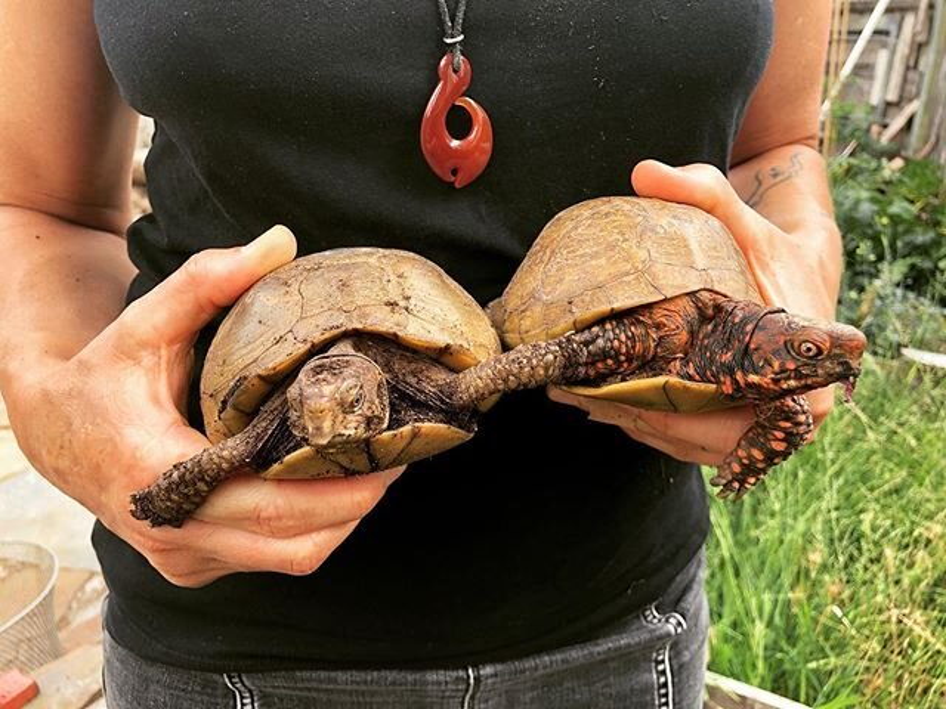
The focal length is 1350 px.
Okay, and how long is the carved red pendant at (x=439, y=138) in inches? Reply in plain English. Looks like 1.9 inches.
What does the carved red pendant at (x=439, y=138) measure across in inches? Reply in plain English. It measures about 1.0 inches.
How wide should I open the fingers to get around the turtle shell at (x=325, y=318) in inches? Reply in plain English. roughly 4.2 inches
